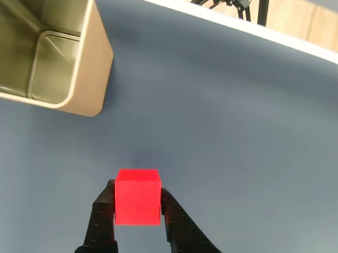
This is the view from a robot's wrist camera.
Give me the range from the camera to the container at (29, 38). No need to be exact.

About 16 centimeters

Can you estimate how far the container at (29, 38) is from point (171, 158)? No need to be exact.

About 17 centimeters

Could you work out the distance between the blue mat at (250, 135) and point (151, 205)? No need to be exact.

About 13 centimeters

